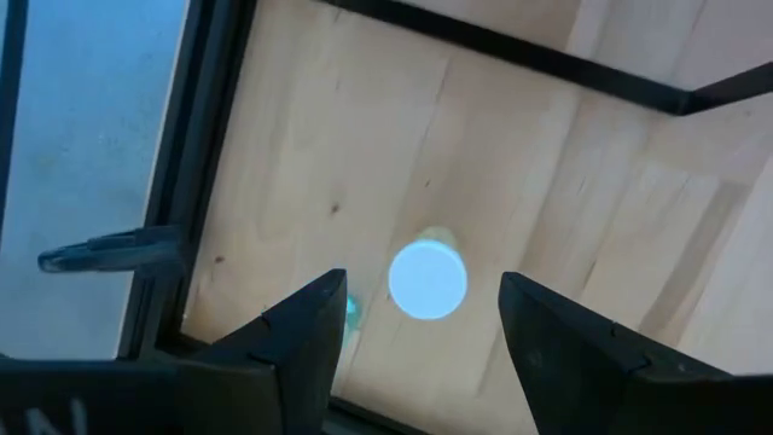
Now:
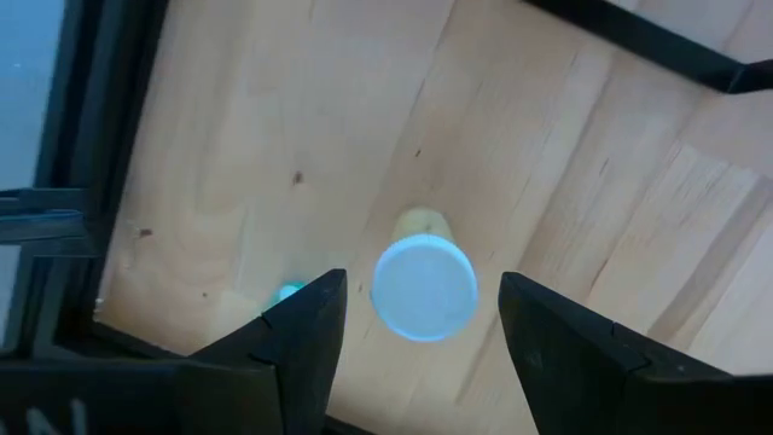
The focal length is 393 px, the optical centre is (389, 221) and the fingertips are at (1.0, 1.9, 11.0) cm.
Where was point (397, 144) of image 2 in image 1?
[411, 177]
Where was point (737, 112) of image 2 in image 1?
[688, 131]
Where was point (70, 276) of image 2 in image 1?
[167, 294]
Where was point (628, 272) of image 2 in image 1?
[616, 270]
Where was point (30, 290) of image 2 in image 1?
[139, 307]
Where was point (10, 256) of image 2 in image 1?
[127, 280]
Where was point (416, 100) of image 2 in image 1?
[422, 143]
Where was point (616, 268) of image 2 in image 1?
[605, 267]
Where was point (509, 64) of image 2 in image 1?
[495, 109]
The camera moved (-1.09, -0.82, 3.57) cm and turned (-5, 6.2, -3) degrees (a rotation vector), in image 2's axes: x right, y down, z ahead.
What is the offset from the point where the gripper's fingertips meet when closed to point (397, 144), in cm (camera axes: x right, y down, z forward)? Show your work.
In image 1: (411, 177)
Lens distortion: small
Corrected for the turn = (411, 177) rotated by (5, -6.2, 3) degrees = (372, 142)
Shift in x = 372 − 397 = -25 px
Pixels from centre = 372 − 389 = -17 px
Depth = (focal length × move right − pixels from centre × move ahead) / shift = (393 × (-1.09) − (-17) × 3.57) / (-25) = (-428.37 − (-60.69)) / (-25) = -367.68 / (-25) = 14.7 cm
Right of the camera = (x − centre x) × depth / focal length = (397 − 389) × 14.7 / 393 = 0.3 cm
Down from the camera = (y − centre y) × depth / focal length = (144 − 221) × 14.7 / 393 = -2.9 cm
Offset = (right, down, depth) − fingertips = (0.3, -2.9, 14.7) − (1.0, 1.9, 11.0) = (-0.7, -4.8, 3.7) cm
Would closing now pinch that exact spot? no
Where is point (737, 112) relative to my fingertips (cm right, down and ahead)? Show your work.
In image 1: (688, 131)
Lens distortion: small
Corrected for the turn = (688, 131) rotated by (5, -6.2, 3) degrees = (636, 116)
Shift in x = 636 − 737 = -101 px
Pixels from centre = 636 − 389 = 247 px
Depth = (focal length × move right − pixels from centre × move ahead) / shift = (393 × (-1.09) − 247 × 3.57) / (-101) = (-428.37 − 881.79) / (-101) = -1310.16 / (-101) = 13.0 cm
Right of the camera ≈ 11.7 cm
Down from the camera ≈ -3.7 cm
Offset = (right, down, depth) − fingertips = (11.7, -3.7, 13.0) − (1.0, 1.9, 11.0) = (10.7, -5.6, 2.0) cm
Would closing now pinch that exact spot? no
